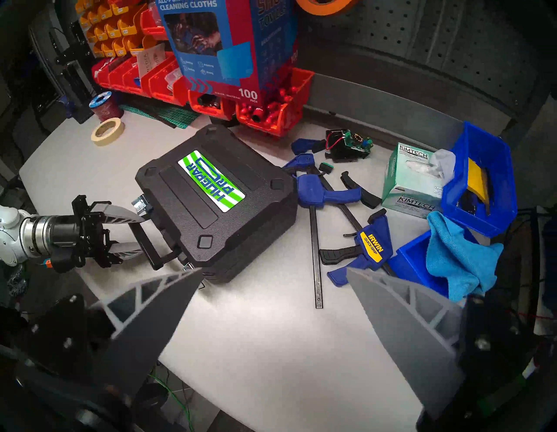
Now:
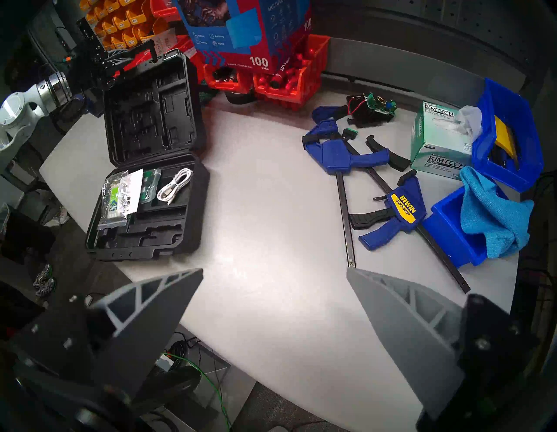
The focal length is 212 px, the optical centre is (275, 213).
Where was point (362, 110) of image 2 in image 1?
[339, 146]
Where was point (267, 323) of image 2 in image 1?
[233, 355]
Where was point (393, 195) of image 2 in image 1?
[362, 233]
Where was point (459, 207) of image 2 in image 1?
[425, 249]
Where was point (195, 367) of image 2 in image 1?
[163, 385]
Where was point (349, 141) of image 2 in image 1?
[325, 176]
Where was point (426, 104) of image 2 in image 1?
[401, 145]
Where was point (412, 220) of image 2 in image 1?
[378, 258]
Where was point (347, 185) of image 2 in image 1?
[319, 219]
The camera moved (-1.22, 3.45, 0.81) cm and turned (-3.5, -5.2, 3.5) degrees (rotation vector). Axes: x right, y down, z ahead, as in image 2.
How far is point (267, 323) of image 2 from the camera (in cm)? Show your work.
Match in image 1: (233, 355)
Lens distortion: too large to triangulate
Depth: about 33.0 cm
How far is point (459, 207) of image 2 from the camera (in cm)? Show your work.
Match in image 1: (425, 249)
Lens distortion: too large to triangulate
Depth: about 33.0 cm
